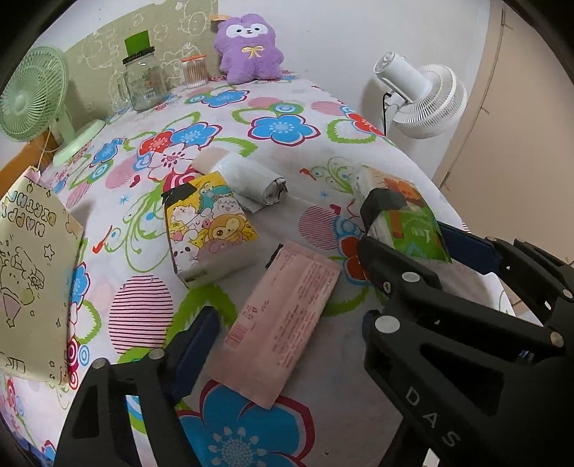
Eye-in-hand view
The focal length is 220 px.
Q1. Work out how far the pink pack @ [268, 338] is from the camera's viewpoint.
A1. approx. 11 centimetres

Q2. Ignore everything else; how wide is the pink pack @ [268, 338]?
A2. approx. 4 centimetres

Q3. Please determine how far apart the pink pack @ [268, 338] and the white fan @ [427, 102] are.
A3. approx. 67 centimetres

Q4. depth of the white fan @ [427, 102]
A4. approx. 41 centimetres

